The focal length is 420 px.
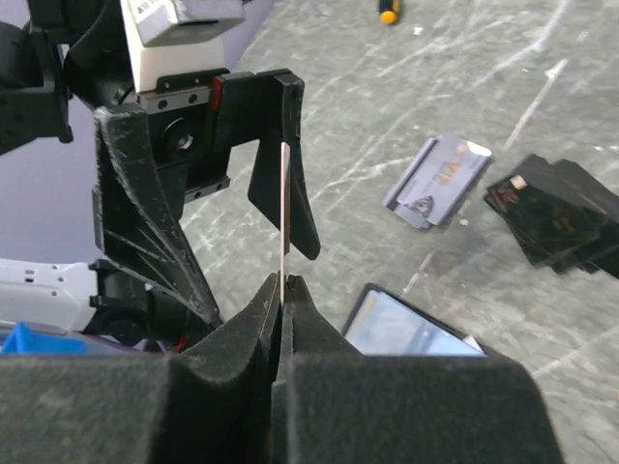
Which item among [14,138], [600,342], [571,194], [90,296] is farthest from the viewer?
[90,296]

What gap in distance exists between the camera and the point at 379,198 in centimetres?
46.4

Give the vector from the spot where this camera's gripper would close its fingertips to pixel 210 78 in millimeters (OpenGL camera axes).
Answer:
(-50, 108, -96)

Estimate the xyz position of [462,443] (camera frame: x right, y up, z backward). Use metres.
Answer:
(0.011, -0.015, -0.029)

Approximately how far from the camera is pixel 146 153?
20.7 cm

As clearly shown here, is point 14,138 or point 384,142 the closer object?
point 14,138

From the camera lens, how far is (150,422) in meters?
0.030

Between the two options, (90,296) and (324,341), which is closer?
(324,341)

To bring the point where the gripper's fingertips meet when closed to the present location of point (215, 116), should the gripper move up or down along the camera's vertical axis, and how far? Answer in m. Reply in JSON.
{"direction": "up", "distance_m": 0.089}

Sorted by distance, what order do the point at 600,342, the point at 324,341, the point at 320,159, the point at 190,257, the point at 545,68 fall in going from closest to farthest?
1. the point at 324,341
2. the point at 190,257
3. the point at 600,342
4. the point at 545,68
5. the point at 320,159

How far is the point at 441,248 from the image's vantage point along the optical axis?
404mm

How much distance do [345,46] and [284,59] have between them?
0.117 m

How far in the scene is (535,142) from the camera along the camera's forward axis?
382mm

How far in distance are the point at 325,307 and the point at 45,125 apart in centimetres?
31.1

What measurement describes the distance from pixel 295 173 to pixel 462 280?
194 mm

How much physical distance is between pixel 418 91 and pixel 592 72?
16.7 cm

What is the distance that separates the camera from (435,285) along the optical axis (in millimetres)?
395

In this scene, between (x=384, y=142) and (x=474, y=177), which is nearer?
(x=474, y=177)

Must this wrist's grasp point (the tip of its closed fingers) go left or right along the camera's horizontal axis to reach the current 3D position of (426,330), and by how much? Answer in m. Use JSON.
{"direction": "right", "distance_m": 0.114}

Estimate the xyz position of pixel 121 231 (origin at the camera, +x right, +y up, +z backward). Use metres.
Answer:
(-0.108, 0.000, -0.239)

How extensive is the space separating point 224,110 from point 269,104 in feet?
0.117

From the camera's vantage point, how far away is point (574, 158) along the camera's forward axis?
1.175 ft

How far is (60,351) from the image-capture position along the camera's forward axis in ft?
2.127

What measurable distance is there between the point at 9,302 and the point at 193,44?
1.118ft

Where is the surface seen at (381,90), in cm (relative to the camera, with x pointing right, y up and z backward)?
(8.7, 17.2, -51.1)

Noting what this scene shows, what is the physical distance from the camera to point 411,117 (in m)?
0.472

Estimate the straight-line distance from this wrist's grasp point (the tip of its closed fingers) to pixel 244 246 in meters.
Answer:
0.431
